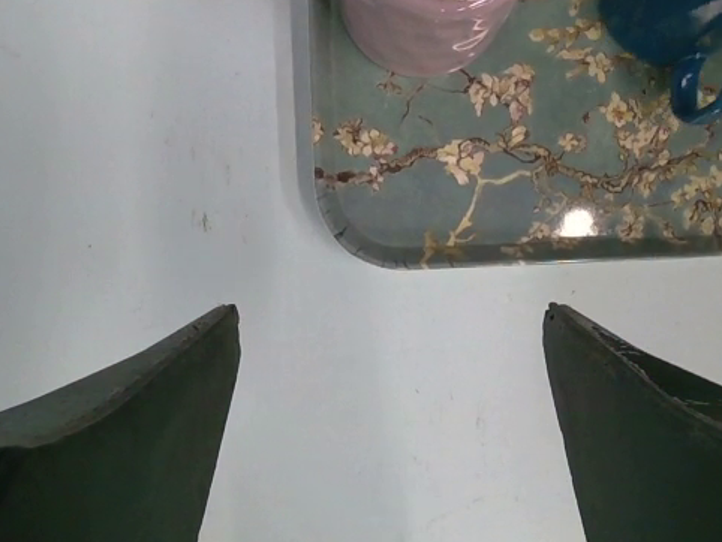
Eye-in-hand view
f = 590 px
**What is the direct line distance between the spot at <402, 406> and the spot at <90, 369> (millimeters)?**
The distance separating the spot at <402, 406> and the spot at <90, 369> is roughly 166 mm.

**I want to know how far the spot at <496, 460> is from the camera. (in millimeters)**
In this image, the depth of the spot at <496, 460> is roughly 328 mm.

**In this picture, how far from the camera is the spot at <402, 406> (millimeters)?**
The distance from the camera to the spot at <402, 406> comes out to 324 mm.

